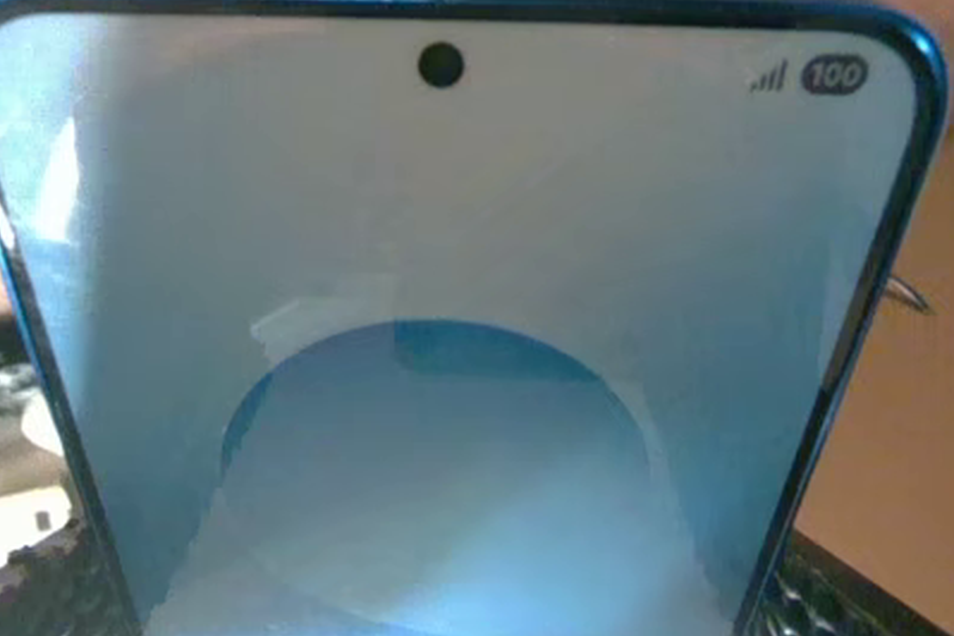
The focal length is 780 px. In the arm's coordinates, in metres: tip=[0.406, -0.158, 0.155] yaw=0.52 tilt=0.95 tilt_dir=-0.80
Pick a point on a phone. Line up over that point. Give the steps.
Phone: at (448, 230)
Where the gripper would land: (446, 562)
Gap right in the image ≈ 0.011 m
Gap up in the image ≈ 0.036 m
Image right, in the arm's axes = (cos(yaw), sin(yaw)) = (cos(0.52), sin(0.52)) = (0.868, 0.497)
Image up, in the arm's axes = (-sin(yaw), cos(yaw)) = (-0.497, 0.868)
Move = gap right × image right + gap up × image up = 0.011 × (0.868, 0.497) + 0.036 × (-0.497, 0.868) = (-0.008, 0.037) m
Target = tip + move = (0.406, -0.158) + (-0.008, 0.037) = (0.398, -0.121) m
Length of the move = √((-0.008)² + 0.037²) = 0.038 m
Lined up before moving (within 0.02 m)? 0.038 ≥ 0.02, so no
